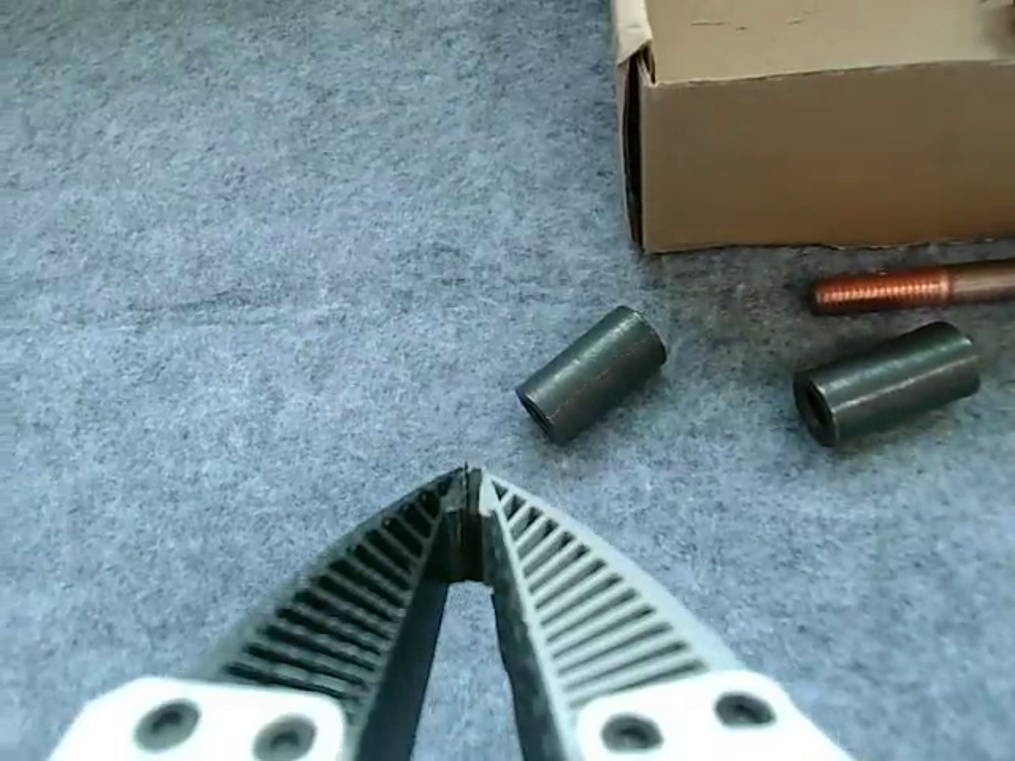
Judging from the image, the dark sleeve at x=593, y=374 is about 35 mm long.
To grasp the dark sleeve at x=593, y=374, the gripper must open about 17 mm.
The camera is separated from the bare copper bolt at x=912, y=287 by 167 mm.
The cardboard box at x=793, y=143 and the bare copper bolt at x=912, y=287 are 50 mm apart.
